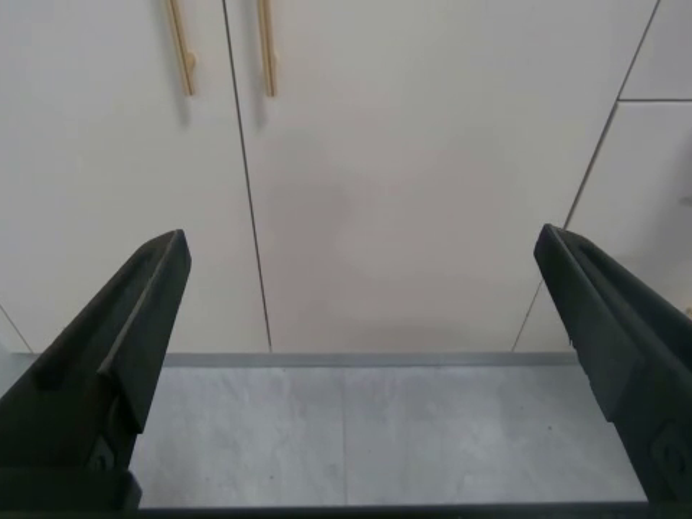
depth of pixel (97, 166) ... 52.1 centimeters
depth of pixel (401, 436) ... 76.4 centimeters
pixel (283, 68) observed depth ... 45.0 centimeters
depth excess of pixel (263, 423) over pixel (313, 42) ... 34.0 centimeters
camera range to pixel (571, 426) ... 77.3 centimeters
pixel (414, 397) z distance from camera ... 80.1 centimeters
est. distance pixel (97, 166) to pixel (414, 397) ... 59.1 centimeters
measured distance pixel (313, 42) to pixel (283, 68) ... 3.8 centimeters
